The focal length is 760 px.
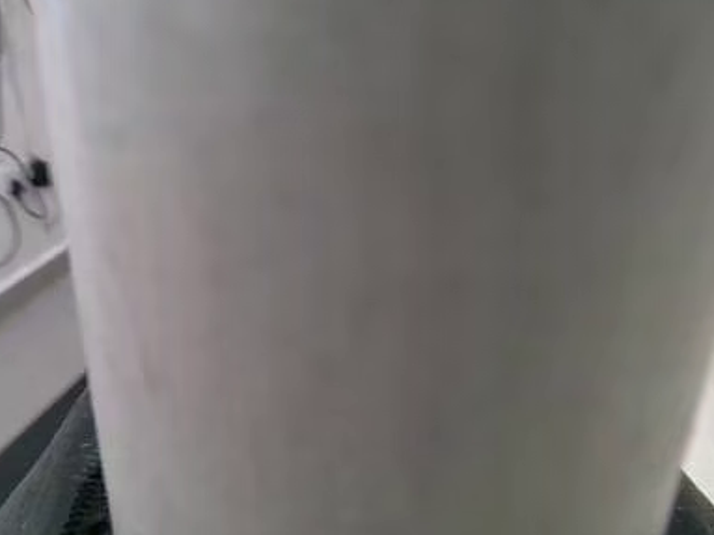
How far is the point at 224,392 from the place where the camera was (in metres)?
0.051

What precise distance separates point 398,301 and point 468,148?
0.010m

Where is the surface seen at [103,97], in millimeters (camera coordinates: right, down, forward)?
(-16, -11, 46)

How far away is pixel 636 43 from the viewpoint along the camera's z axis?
0.045 m

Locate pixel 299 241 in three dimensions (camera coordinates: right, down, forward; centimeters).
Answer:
(-0.4, -0.2, 4.7)

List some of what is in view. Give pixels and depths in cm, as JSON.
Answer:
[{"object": "leg", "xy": [411, 263], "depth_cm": 4.7}]

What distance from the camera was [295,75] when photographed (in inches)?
1.68

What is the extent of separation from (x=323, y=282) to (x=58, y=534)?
0.108 ft

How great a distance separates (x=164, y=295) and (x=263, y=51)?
0.018 m

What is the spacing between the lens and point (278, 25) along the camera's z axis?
0.137ft

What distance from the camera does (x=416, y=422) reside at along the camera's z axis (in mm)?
52

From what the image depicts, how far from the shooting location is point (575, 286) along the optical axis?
5.0cm

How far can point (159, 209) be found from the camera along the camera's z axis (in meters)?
0.047

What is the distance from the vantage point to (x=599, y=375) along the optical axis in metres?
0.054
